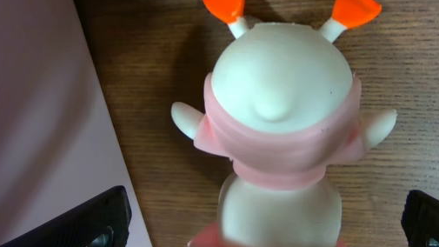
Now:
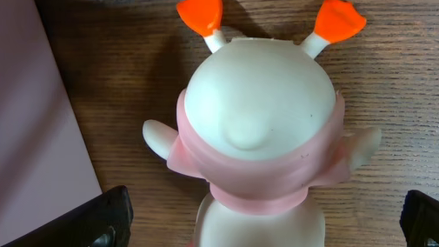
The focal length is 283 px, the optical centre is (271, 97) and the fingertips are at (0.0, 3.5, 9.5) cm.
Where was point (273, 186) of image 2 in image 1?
[295, 159]
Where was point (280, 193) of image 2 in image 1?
[301, 167]
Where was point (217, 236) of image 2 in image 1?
[240, 211]
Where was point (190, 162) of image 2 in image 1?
[216, 139]
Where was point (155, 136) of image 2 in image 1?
[183, 117]
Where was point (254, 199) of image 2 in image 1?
[276, 173]
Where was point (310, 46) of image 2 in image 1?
[328, 31]
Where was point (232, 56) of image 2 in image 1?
[256, 38]
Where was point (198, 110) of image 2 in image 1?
[225, 87]
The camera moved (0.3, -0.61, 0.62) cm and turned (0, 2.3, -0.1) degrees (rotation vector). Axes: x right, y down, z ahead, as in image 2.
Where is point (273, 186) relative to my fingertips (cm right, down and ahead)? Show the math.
Match in image 1: (295, 159)
Lens distortion: small
With the camera's turn undone = (295, 159) rotated by (0, -2.3, 0.1) degrees = (283, 159)
Disparity in y = 159 - 186 = -27 px
Pixels from centre = 159 - 97 = 62 px
Depth = (focal length * move down - pixels from centre * move ahead) / disparity = (283 * (-0.61) - 62 * 0.62) / (-27) = (-172.63 - 38.44) / (-27) = -211.07 / (-27) = 7.8 cm
Right of the camera = (x - centre x) * depth / focal length = (273 - 271) * 7.8 / 283 = 0.1 cm
Down from the camera = (y - centre y) * depth / focal length = (186 - 97) * 7.8 / 283 = 2.5 cm
From the fingertips = (right, down, depth) - fingertips = (0.1, 2.5, 7.8) - (0.0, 3.5, 9.5) = (0.1, -1.0, -1.7) cm
If I closed now, would that point be between the fingertips? maybe
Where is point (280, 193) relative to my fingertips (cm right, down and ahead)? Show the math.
Match in image 1: (301, 167)
Lens distortion: small
With the camera's turn undone = (301, 167) rotated by (0, -2.3, 0.1) degrees = (289, 167)
Disparity in y = 167 - 193 = -26 px
Pixels from centre = 167 - 97 = 70 px
Depth = (focal length * move down - pixels from centre * move ahead) / disparity = (283 * (-0.61) - 70 * 0.62) / (-26) = (-172.63 - 43.4) / (-26) = -216.03 / (-26) = 8.3 cm
Right of the camera = (x - centre x) * depth / focal length = (280 - 271) * 8.3 / 283 = 0.3 cm
Down from the camera = (y - centre y) * depth / focal length = (193 - 97) * 8.3 / 283 = 2.8 cm
From the fingertips = (right, down, depth) - fingertips = (0.3, 2.8, 8.3) - (0.0, 3.5, 9.5) = (0.3, -0.7, -1.2) cm
If I closed now, would that point be between the fingertips? maybe
